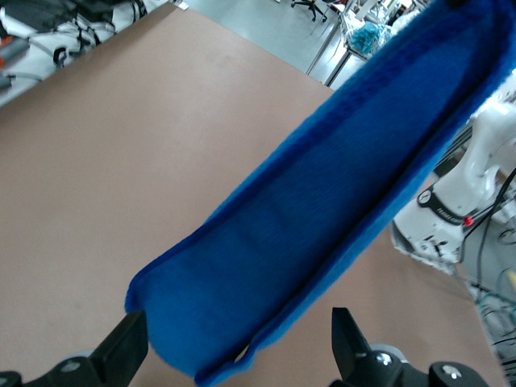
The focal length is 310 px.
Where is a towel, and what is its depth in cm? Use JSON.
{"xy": [222, 294], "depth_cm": 16.3}
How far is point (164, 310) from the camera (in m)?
0.174
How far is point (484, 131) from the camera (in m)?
0.737
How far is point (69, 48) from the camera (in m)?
0.762
